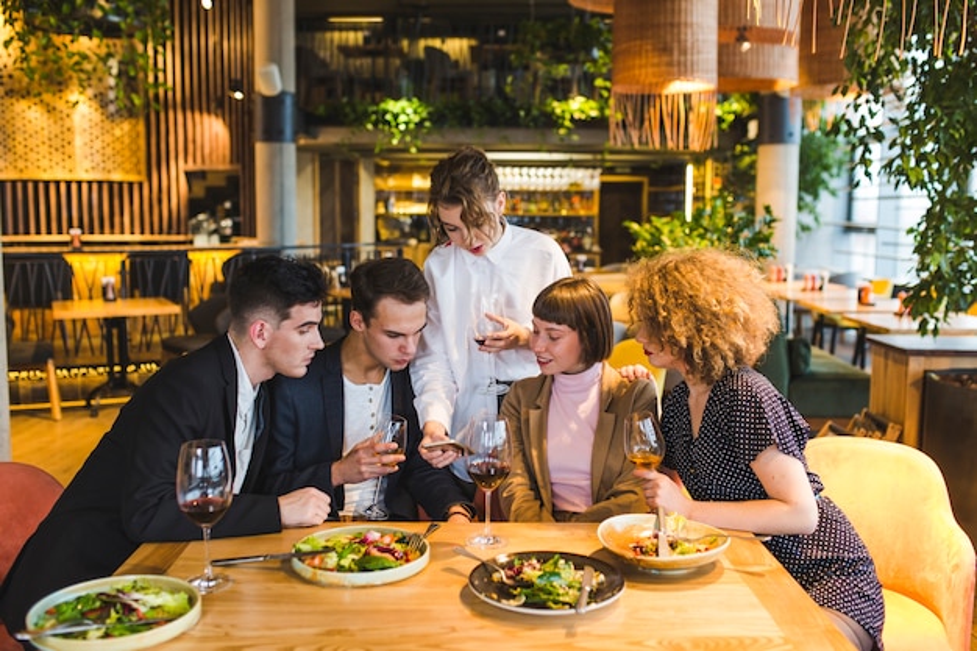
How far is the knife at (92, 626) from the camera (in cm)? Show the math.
Edge pixels: (14, 635), (169, 620)
Actual span parallel to the image plane ≈ 26.7 cm
Span in the image = √((169 - 14)² + (635 - 620)²) = 156 px
Focal length ≈ 990 px
Depth = focal length × actual span / span in the image = 990 × 26.7 / 156 = 169.4 cm
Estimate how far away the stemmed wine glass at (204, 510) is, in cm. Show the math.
Edge pixels: (203, 439), (203, 593)
Actual span parallel to the image plane ≈ 29.8 cm
Span in the image = 593 - 439 = 154 px
Depth = focal length × actual span / span in the image = 990 × 29.8 / 154 = 191.6 cm
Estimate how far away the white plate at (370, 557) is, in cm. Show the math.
Edge pixels: (291, 558), (429, 557)
Actual span parallel to the image plane ≈ 27.7 cm
Span in the image = √((429 - 291)² + (558 - 557)²) = 138 px
Depth = focal length × actual span / span in the image = 990 × 27.7 / 138 = 198.7 cm
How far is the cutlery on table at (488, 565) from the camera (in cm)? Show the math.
Edge pixels: (455, 548), (529, 586)
Actual span parallel to the image plane ≈ 16.8 cm
Span in the image = √((529 - 455)² + (586 - 548)²) = 83 px
Depth = focal length × actual span / span in the image = 990 × 16.8 / 83 = 200.4 cm
